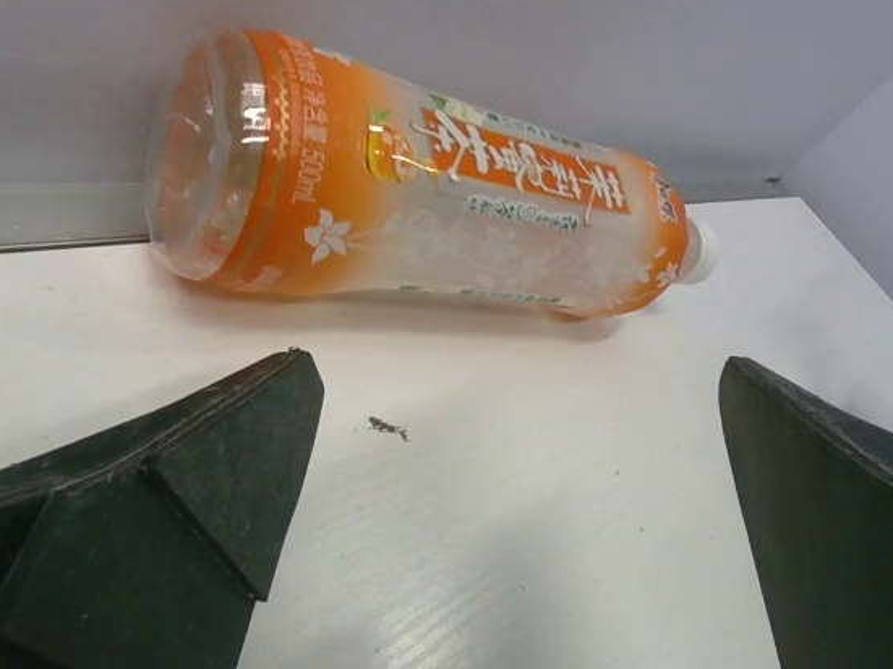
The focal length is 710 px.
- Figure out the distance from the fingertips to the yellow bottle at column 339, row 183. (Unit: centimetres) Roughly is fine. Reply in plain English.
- Looks like 6 cm.
